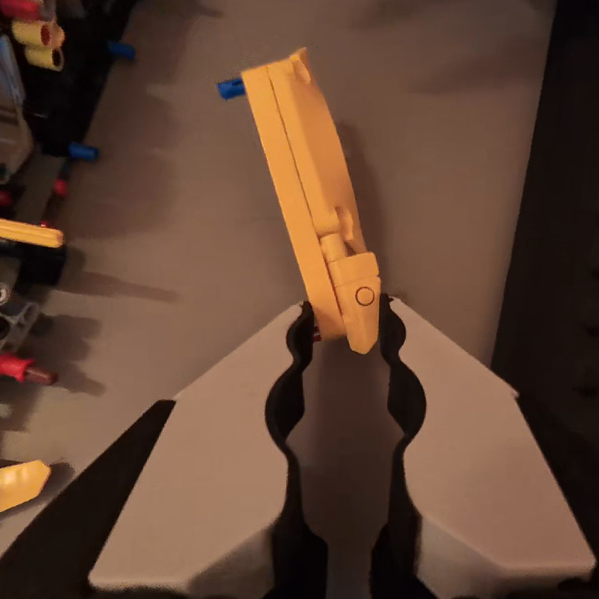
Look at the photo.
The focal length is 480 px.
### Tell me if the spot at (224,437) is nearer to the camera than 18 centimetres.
Yes.

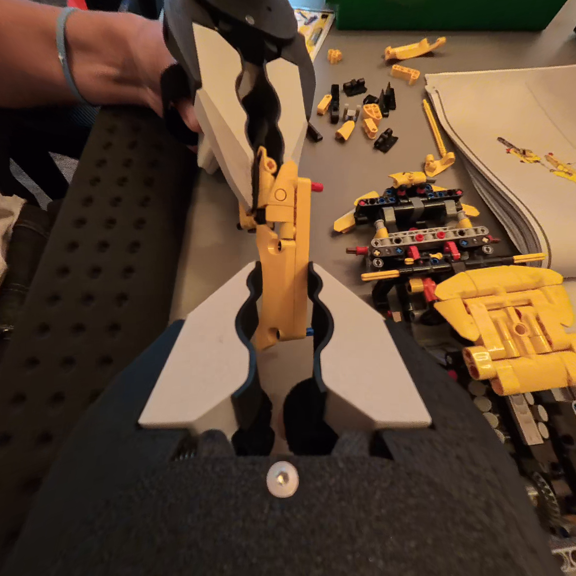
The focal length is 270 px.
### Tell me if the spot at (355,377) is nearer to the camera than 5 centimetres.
No.

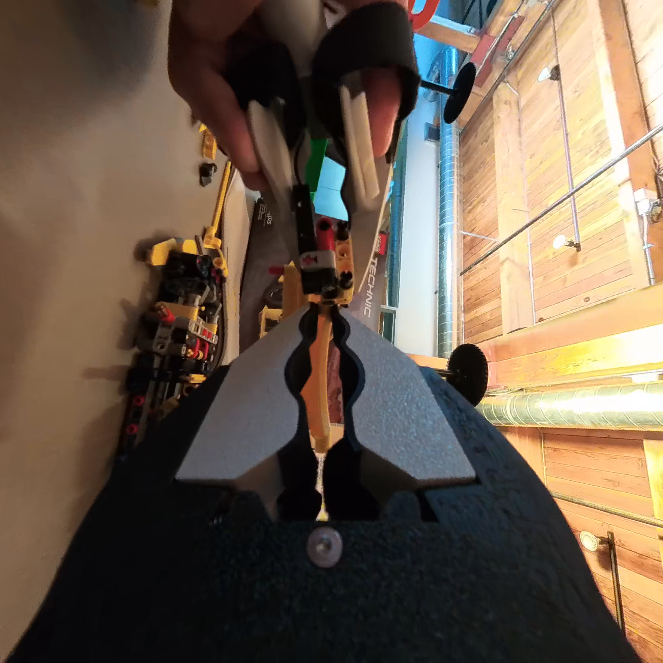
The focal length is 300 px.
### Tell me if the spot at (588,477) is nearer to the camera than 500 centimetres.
Yes.

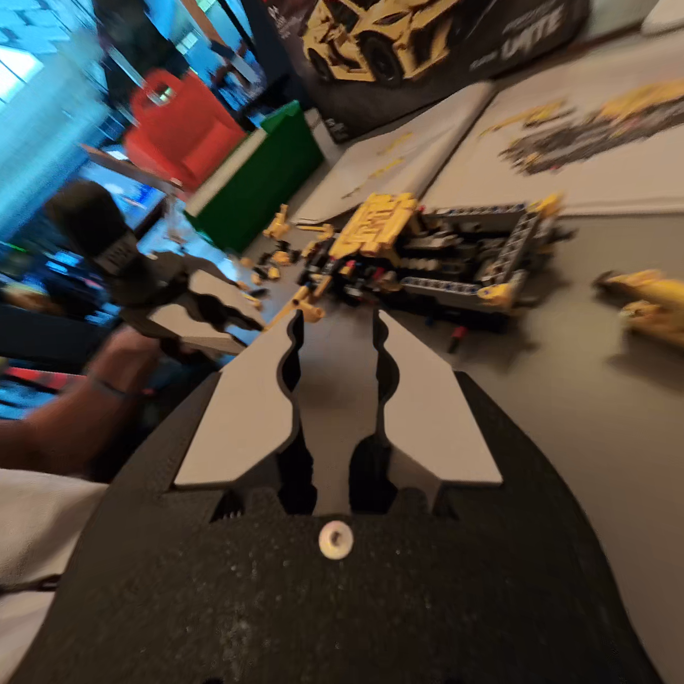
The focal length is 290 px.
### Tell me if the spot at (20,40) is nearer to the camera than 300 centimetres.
No.

